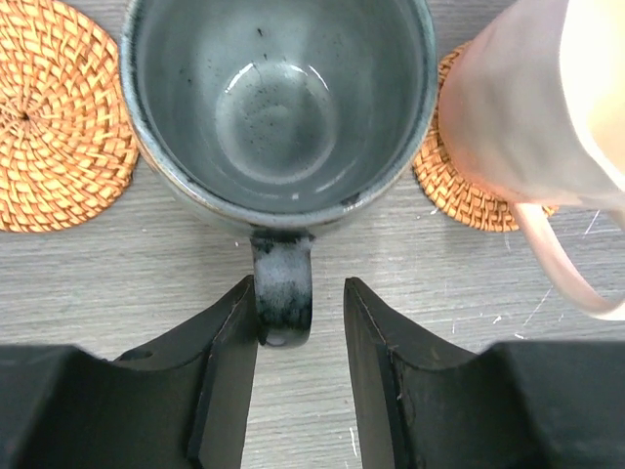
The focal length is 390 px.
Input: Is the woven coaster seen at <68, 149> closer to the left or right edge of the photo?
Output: left
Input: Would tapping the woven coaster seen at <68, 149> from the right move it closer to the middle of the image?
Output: no
